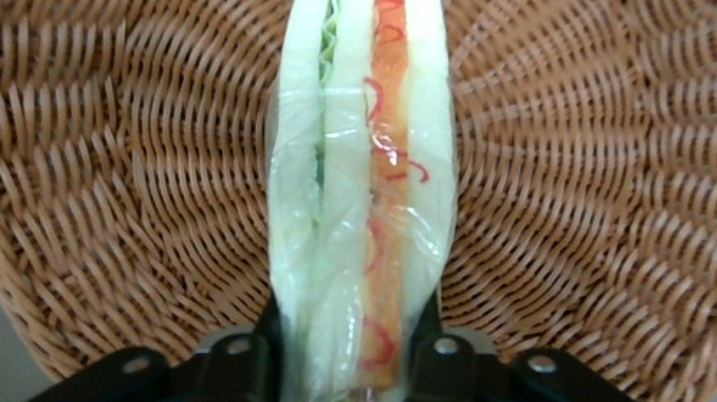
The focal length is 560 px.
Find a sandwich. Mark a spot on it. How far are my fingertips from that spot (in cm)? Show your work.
Where the fingertips would meet: at (359, 302), depth ≈ 16.3 cm
Sandwich: at (364, 190), depth ≈ 14.1 cm
Ahead = object depth − fingertip depth = 14.1 − 16.3 = -2.2 cm
Right of the fingertips ≈ 0.3 cm
Down from the fingertips ≈ -3.6 cm
Straight-line distance = √(ahead² + right² + down²) = √((-2.2)² + 0.3² + (-3.6)²) = 4.2 cm
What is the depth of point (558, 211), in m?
0.224
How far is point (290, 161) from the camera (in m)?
0.144
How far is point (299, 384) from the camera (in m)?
0.127
